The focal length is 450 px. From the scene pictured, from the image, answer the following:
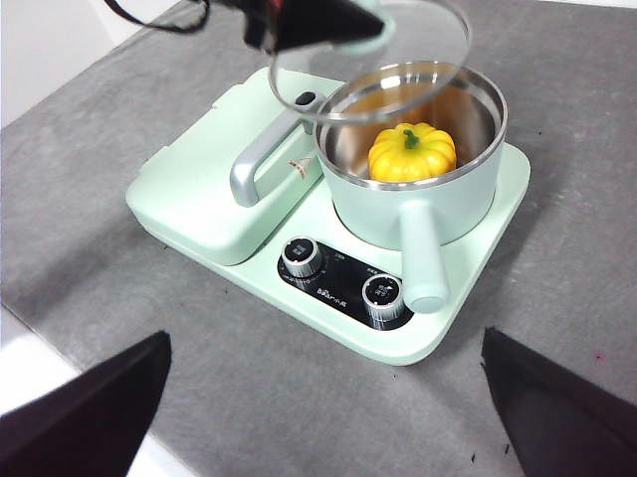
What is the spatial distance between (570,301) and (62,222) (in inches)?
23.58

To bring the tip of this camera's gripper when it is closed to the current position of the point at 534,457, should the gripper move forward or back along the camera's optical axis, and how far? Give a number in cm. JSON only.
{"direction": "back", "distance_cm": 2.5}

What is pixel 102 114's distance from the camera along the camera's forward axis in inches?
29.06

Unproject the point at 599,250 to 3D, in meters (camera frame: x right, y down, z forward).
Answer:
(0.253, 0.013, 0.418)

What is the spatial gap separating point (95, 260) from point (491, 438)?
463 millimetres

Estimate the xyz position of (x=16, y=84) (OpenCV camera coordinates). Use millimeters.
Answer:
(-559, -275, 809)

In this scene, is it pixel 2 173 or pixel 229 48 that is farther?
pixel 229 48

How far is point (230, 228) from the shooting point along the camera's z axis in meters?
0.409

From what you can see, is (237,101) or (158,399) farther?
(237,101)

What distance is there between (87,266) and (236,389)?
26.1cm

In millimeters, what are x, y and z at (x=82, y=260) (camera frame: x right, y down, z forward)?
(-294, 29, 542)

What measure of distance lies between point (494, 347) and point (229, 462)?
0.324 metres

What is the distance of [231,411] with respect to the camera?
394 millimetres

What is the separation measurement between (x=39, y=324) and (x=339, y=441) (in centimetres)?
35.9

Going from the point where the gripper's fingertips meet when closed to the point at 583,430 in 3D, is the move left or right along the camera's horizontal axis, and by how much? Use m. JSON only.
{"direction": "right", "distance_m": 0.045}

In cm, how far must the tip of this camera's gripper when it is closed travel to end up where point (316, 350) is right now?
30.1

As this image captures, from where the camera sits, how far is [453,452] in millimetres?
341

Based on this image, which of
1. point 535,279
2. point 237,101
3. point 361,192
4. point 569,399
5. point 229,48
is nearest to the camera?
point 569,399

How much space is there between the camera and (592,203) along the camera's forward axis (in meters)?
0.451

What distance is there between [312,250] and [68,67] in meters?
0.750

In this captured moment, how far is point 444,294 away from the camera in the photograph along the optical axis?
11.68 inches

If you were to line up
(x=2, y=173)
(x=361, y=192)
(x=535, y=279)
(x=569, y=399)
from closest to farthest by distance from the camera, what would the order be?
(x=569, y=399) < (x=361, y=192) < (x=535, y=279) < (x=2, y=173)

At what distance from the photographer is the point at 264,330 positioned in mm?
437

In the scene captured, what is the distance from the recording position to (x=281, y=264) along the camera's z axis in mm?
407

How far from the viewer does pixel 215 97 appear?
2.308 feet

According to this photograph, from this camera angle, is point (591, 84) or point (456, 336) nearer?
point (456, 336)

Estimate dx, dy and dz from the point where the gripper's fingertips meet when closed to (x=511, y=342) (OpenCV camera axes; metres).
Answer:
(0.044, -0.004, -0.012)
